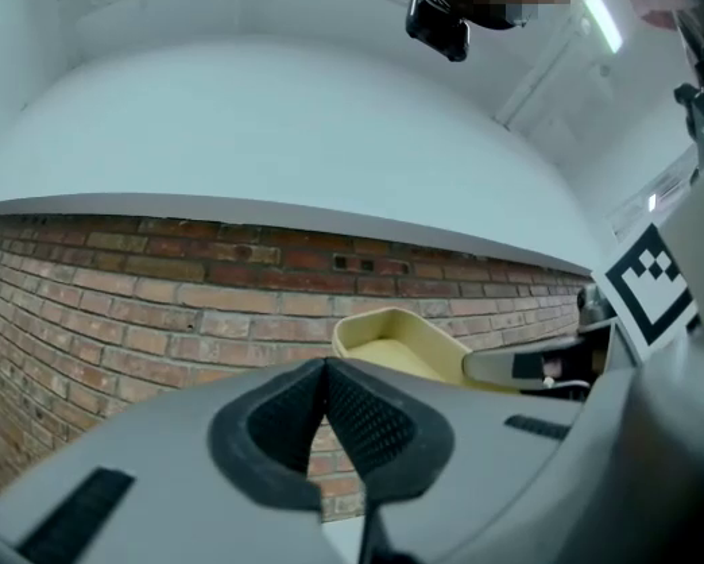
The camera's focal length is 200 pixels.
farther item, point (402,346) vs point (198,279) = Point (198,279)
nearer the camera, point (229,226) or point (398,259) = Point (229,226)
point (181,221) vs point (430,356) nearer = Point (430,356)
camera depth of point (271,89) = 47.9 cm
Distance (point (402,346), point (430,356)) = 3.2 cm
